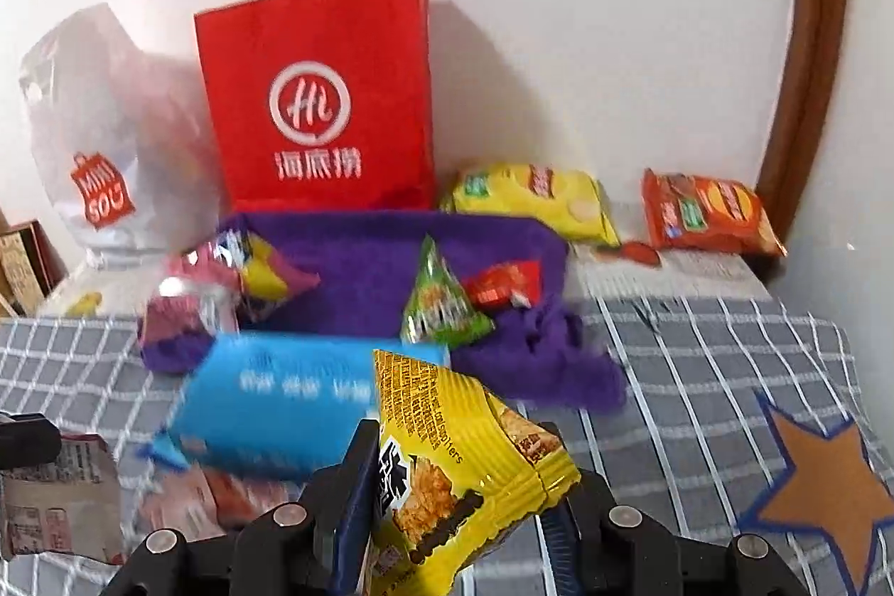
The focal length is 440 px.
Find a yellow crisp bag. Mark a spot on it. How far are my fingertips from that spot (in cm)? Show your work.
Where the fingertips would meet: at (461, 442), depth ~ 12.9 cm
Yellow crisp bag: at (565, 201), depth ~ 45.5 cm
Forward = object depth - fingertip depth = 45.5 - 12.9 = 32.6 cm
Right of the fingertips ~ 11.6 cm
Down from the fingertips ~ -16.7 cm
Distance = sqrt(forward**2 + right**2 + down**2) = sqrt(32.6**2 + 11.6**2 + (-16.7)**2) = 38.4 cm
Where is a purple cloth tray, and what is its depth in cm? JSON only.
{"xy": [364, 256], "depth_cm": 42.4}
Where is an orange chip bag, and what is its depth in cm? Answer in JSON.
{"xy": [707, 214], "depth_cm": 45.4}
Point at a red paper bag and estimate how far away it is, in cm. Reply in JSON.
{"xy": [316, 79], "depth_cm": 34.8}
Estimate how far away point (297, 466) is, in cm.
20.1
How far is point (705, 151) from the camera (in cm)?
48.5
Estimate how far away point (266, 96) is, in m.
0.358
